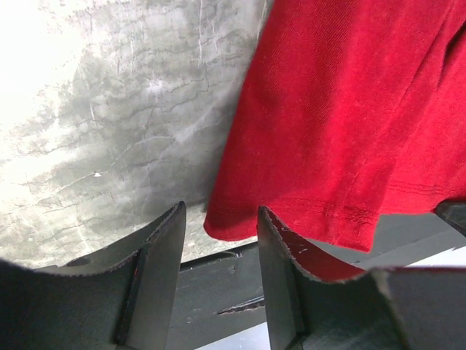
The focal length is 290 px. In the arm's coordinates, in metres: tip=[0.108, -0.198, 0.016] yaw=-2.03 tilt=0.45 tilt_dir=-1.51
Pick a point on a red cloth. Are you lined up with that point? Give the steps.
Red cloth: pixel (348, 131)
Going straight down, the gripper lands at: (220, 210)
Error right in the picture ≈ 0.067 m
Error up in the picture ≈ 0.036 m
Picture right, in the arm's axes = (cos(yaw), sin(yaw)) = (cos(-2.03), sin(-2.03)) = (-0.443, -0.896)
Picture up, in the arm's axes = (-sin(yaw), cos(yaw)) = (0.896, -0.443)
Move = error right × picture right + error up × picture up = 0.067 × (-0.443, -0.896) + 0.036 × (0.896, -0.443) = (0.003, -0.076) m
Target = tip + move = (0.108, -0.198) + (0.003, -0.076) = (0.111, -0.274) m
Distance to move = √(0.003² + (-0.076)²) = 0.076 m
Lined up (within 0.02 m)? 0.076 ≥ 0.02, so no
